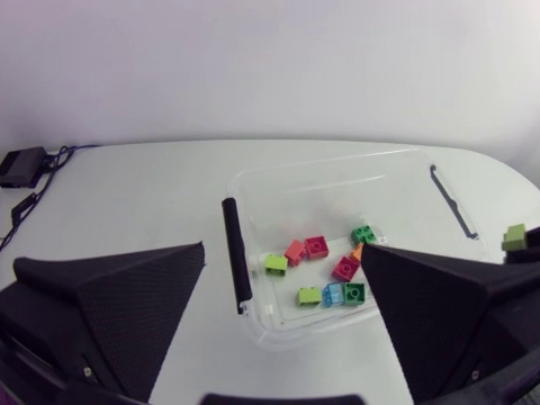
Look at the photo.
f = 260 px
Prompt: What is the distance between the camera and the container at (315, 179)?
Response: 11.8 inches.

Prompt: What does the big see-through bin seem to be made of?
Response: It seems to be made of clear plastic.

Prompt: What is the distance between the camera and the spot at (177, 243)?
Response: 16.6 inches.

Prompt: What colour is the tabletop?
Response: The tabletop is white.

Prompt: Distance of the spot at (271, 321) from the lens?
Response: 13.8 inches.

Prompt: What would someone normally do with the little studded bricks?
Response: They are toy building bricks, normally clicked together to build things in play.

